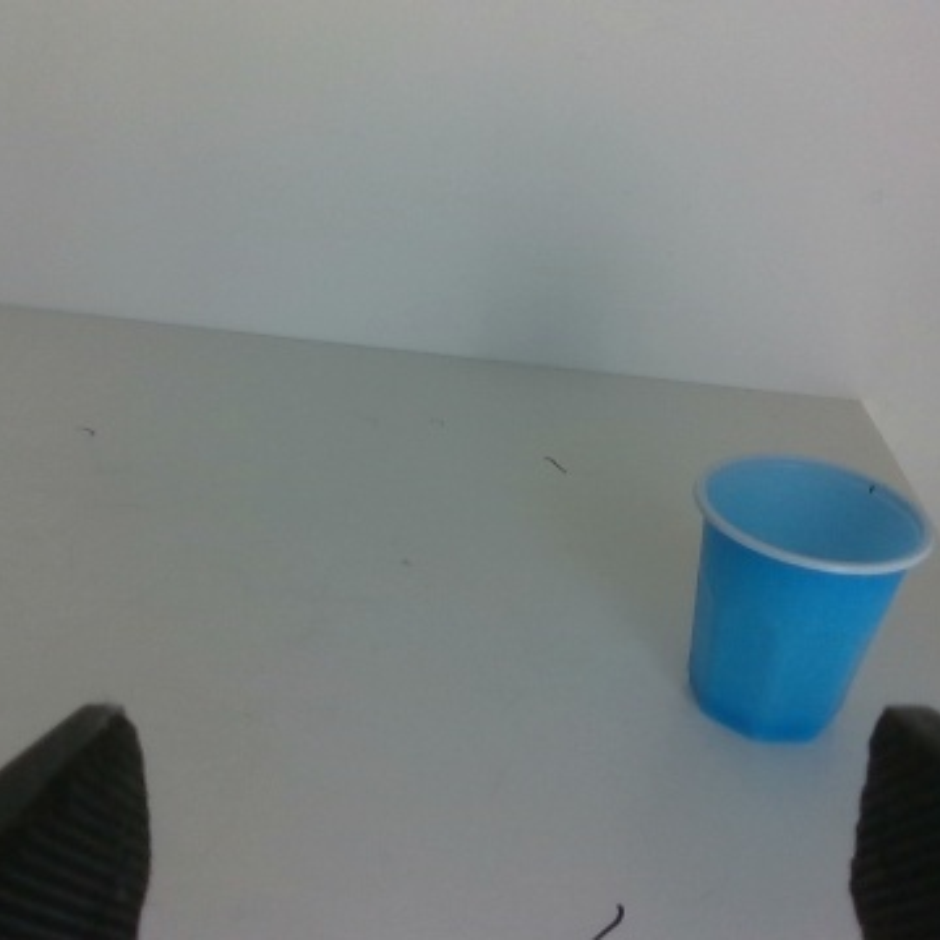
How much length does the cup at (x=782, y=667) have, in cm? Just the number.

9.2

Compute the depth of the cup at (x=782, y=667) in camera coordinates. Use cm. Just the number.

36.4

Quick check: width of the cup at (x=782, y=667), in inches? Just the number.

2.2

